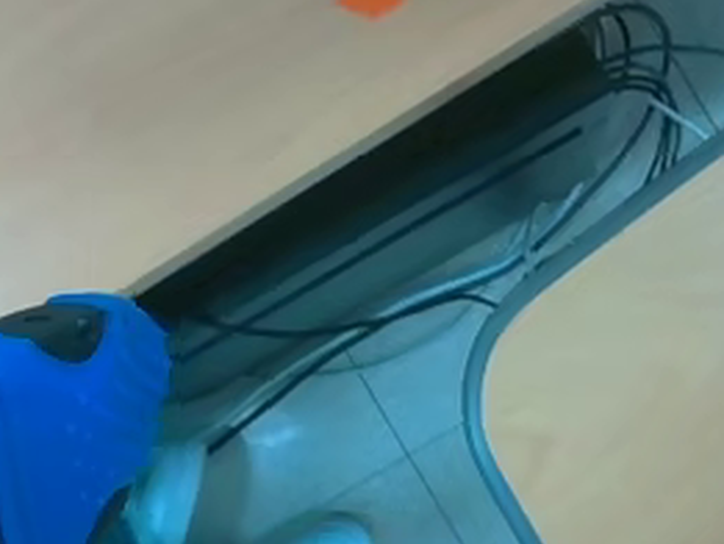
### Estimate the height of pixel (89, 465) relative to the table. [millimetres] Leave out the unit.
319

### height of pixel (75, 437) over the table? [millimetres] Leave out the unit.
322

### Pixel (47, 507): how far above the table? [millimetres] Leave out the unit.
326

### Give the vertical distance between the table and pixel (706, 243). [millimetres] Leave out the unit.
0

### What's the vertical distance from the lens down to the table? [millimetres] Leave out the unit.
421

